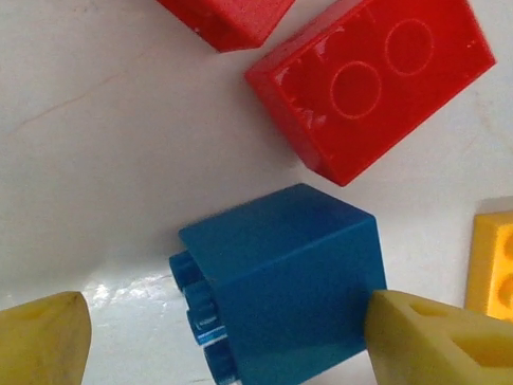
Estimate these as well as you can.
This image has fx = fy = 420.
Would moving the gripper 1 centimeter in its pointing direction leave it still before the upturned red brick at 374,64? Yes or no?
Yes.
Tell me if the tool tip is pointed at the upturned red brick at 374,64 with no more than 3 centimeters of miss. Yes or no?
No.
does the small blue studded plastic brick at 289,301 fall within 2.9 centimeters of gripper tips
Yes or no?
Yes.
